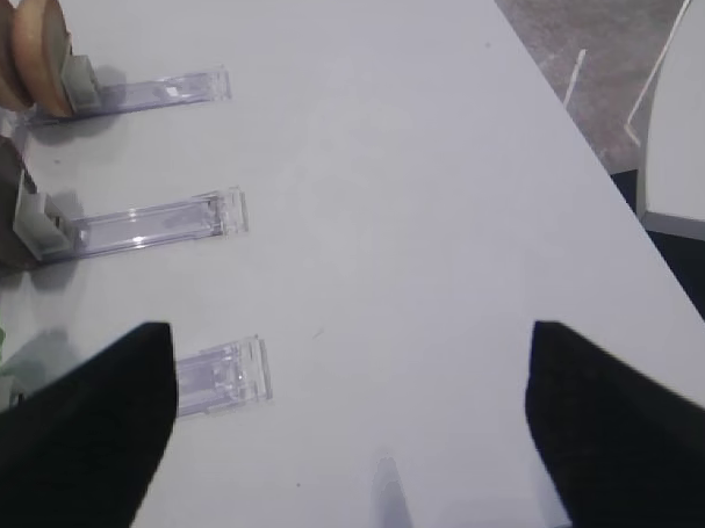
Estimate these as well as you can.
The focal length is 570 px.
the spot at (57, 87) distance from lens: 0.379 m
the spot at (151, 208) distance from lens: 0.375 m
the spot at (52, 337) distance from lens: 0.316 m
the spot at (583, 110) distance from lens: 1.518 m
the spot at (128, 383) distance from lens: 0.098 m
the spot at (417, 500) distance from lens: 0.279 m
